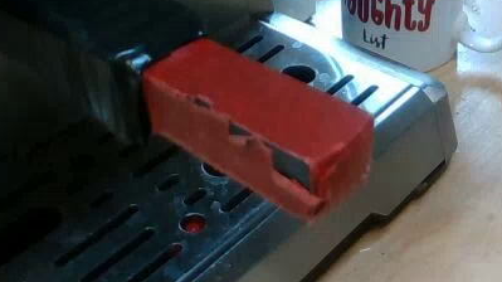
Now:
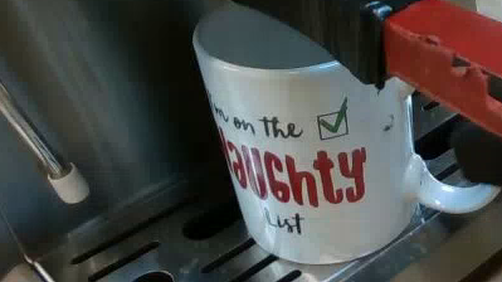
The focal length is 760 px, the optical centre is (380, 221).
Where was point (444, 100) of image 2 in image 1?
[224, 169]
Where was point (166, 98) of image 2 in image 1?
out of view
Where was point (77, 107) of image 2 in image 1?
out of view
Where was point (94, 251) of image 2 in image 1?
out of view
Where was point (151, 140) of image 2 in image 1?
out of view
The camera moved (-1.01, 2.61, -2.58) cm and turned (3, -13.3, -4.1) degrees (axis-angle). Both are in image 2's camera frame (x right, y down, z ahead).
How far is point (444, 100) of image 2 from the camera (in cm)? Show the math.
Match in image 1: (224, 169)
Lens distortion: small
Corrected for the turn = (224, 169) rotated by (-3, 13.3, 4.1) degrees = (405, 205)
Shift in y = 205 - 100 = 105 px
Pixels from centre = 205 - 221 = -16 px
Depth = (focal length · move down - pixels from centre · move ahead) / shift = (760 · 2.61 - (-16) · (-2.58)) / 105 = (1983.6 - 41.28) / 105 = 1942.32 / 105 = 18.5 cm
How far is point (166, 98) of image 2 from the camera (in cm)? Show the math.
Match in image 1: out of view, so can't triangulate
Estimated depth ≈ 35.5 cm
